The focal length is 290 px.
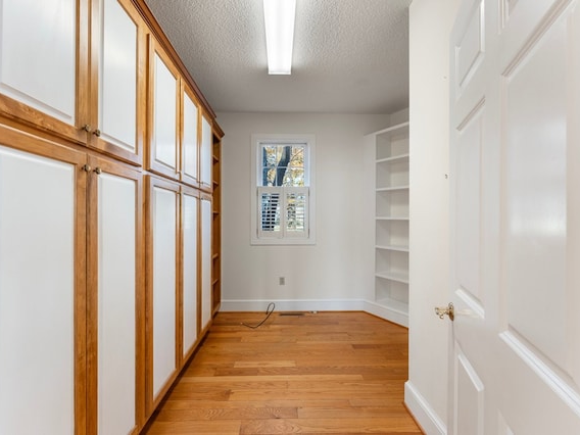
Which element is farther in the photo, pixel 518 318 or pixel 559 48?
pixel 518 318

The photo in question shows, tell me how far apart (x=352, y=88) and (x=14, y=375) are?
125 inches

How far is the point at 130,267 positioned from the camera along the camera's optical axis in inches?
53.1

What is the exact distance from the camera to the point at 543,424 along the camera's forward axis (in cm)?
50

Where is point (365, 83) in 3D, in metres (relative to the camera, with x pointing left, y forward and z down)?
(-0.75, 2.88, -1.35)

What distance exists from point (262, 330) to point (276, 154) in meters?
2.17

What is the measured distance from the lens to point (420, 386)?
1686 mm

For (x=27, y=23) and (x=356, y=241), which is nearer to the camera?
(x=27, y=23)

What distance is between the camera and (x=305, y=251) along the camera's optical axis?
12.2 feet

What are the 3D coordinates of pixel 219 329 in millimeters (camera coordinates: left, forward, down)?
(765, 3074, 1201)

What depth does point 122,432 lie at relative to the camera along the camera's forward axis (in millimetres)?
1287

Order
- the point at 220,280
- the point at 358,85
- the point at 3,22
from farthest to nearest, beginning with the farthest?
1. the point at 220,280
2. the point at 358,85
3. the point at 3,22

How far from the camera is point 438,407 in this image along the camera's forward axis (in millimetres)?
1502

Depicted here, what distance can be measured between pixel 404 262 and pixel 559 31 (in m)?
3.26

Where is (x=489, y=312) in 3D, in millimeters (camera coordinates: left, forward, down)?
(-505, 725, 242)

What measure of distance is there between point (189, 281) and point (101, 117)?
4.70ft

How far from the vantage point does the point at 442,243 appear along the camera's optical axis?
1509 millimetres

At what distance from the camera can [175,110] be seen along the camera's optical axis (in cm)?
191

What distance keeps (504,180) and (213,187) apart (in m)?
3.14

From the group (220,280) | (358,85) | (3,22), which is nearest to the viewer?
(3,22)

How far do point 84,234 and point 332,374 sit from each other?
1.94m

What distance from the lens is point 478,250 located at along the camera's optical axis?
2.68ft

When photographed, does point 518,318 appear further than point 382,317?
No
